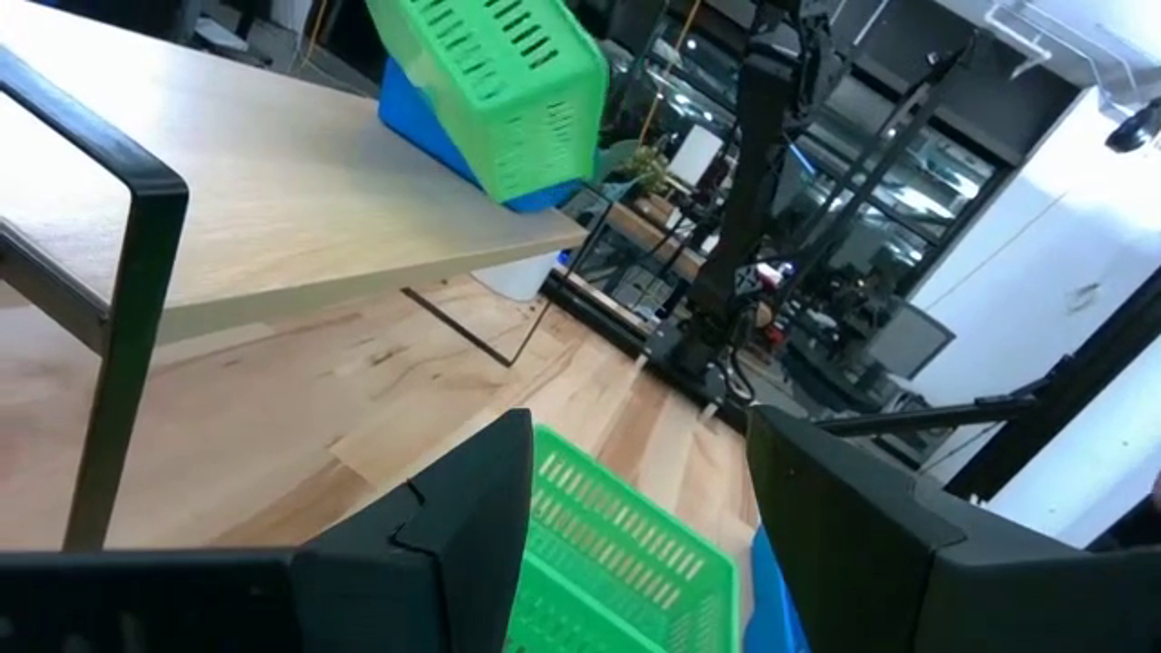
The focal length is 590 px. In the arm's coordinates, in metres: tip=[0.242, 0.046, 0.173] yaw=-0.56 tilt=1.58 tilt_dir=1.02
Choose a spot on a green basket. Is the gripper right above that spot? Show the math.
Green basket: pixel (617, 552)
Going straight down, the gripper lands: below the picture
Error right in the picture ≈ 0.121 m
Error up in the picture ≈ 0.217 m
Picture right, in the arm's axes = (cos(yaw), sin(yaw)) = (cos(-0.56), sin(-0.56)) = (0.847, -0.531)
Picture up, in the arm's axes = (-sin(yaw), cos(yaw)) = (0.531, 0.847)
Move = error right × picture right + error up × picture up = 0.121 × (0.847, -0.531) + 0.217 × (0.531, 0.847) = (0.218, 0.120) m
Target = tip + move = (0.242, 0.046) + (0.218, 0.120) = (0.460, 0.166) m
Distance to move = √(0.218² + 0.120²) = 0.249 m
Lined up (within 0.02 m)? 0.249 ≥ 0.02, so no
